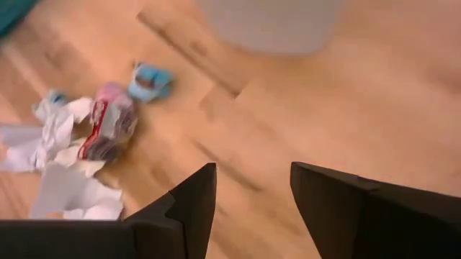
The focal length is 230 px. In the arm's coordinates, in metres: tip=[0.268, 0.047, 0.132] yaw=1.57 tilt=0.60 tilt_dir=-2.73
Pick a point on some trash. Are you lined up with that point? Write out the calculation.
Trash: at (150, 83)
Going straight down, the gripper lands at: (278, 173)
Gap right in the image ≈ -0.142 m
Gap up in the image ≈ 0.105 m
Image right, in the arm's axes = (cos(yaw), sin(yaw)) = (cos(1.57), sin(1.57)) = (0.001, 1.000)
Image up, in the arm's axes = (-sin(yaw), cos(yaw)) = (-1.000, 0.001)
Move = gap right × image right + gap up × image up = -0.142 × (0.001, 1.000) + 0.105 × (-1.000, 0.001) = (-0.105, -0.142) m
Target = tip + move = (0.268, 0.047) + (-0.105, -0.142) = (0.163, -0.095) m
Distance to move = √((-0.105)² + (-0.142)²) = 0.177 m
Lined up (within 0.02 m)? 0.177 ≥ 0.02, so no
